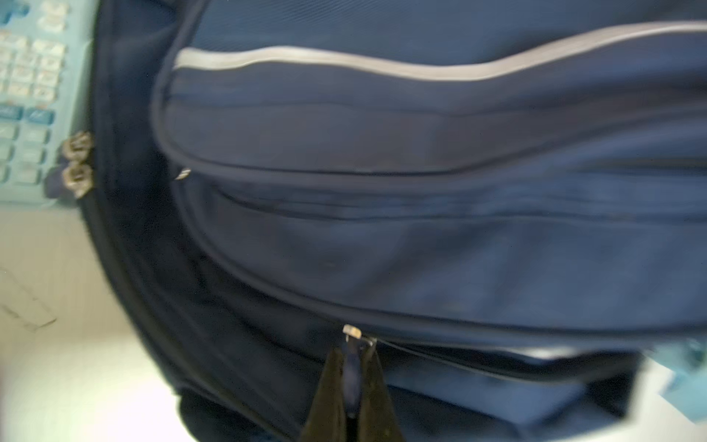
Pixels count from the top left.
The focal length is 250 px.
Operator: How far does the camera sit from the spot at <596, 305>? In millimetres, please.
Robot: The spot at <596, 305> sits about 78 millimetres away.
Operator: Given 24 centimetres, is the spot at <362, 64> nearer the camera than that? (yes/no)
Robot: yes
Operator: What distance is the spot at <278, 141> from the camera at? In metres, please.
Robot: Looks like 0.104 metres.
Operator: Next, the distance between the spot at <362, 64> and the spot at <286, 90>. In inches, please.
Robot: Around 1.3 inches, point to point.
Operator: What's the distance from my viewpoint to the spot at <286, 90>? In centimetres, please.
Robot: It's 10.8 centimetres away.
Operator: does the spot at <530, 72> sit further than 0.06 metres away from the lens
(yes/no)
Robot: yes
